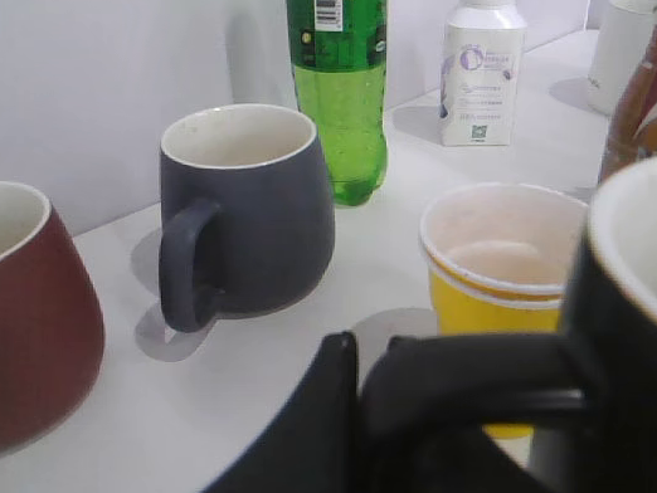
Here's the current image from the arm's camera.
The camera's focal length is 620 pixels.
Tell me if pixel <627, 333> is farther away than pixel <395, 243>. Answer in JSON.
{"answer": false}
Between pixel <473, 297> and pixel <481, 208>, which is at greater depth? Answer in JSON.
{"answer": "pixel <481, 208>"}
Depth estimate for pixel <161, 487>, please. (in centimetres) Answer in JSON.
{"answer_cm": 24.6}
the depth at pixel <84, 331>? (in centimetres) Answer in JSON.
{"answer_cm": 26.9}
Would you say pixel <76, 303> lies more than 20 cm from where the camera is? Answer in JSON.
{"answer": true}
